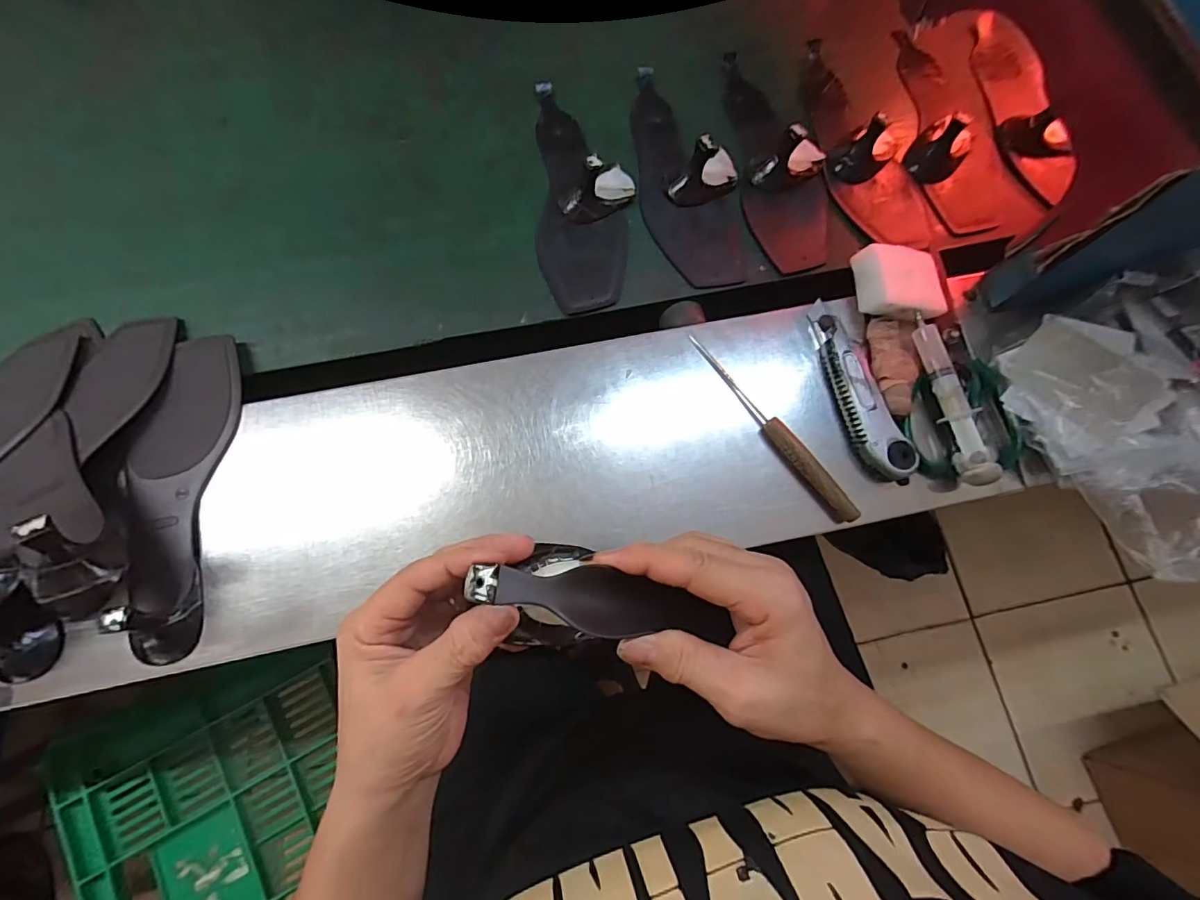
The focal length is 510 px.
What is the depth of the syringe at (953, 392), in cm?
41.7
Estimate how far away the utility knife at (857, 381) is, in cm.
42.5
